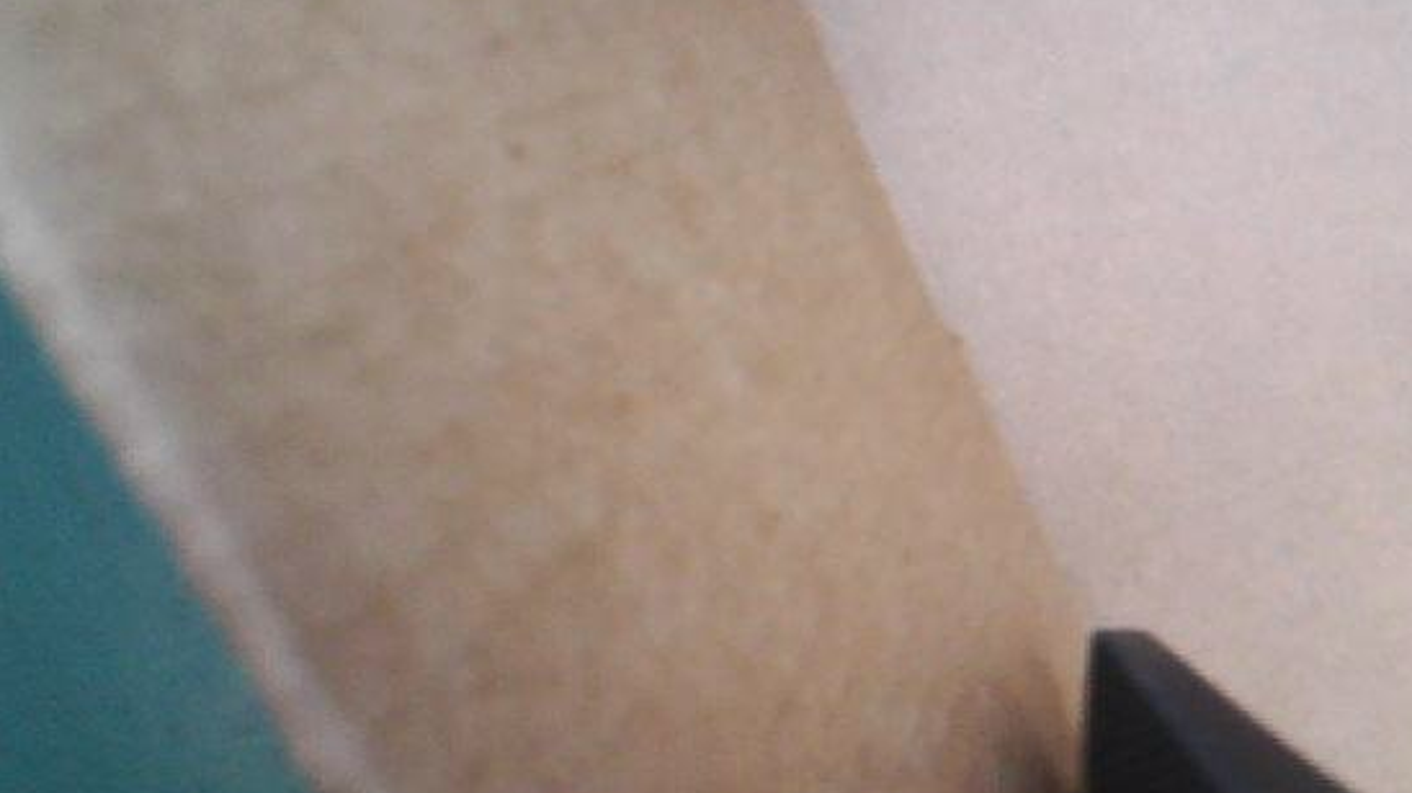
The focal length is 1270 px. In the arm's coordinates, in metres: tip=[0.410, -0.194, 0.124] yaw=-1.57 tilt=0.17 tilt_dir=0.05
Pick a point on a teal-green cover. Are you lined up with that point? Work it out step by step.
Teal-green cover: pixel (99, 699)
Where the gripper would land: (822, 577)
Offset right in the picture ≈ -0.096 m
Offset up in the picture ≈ -0.015 m
Picture right, in the arm's axes = (cos(yaw), sin(yaw)) = (cos(-1.57), sin(-1.57)) = (0.001, -1.000)
Picture up, in the arm's axes = (-sin(yaw), cos(yaw)) = (1.000, 0.001)
Move = offset right × picture right + offset up × picture up = -0.096 × (0.001, -1.000) + (-0.015) × (1.000, 0.001) = (-0.015, 0.096) m
Target = tip + move = (0.410, -0.194) + (-0.015, 0.096) = (0.395, -0.098) m
Distance to move = √((-0.015)² + 0.096²) = 0.097 m
Lined up (within 0.02 m)? 0.097 ≥ 0.02, so no
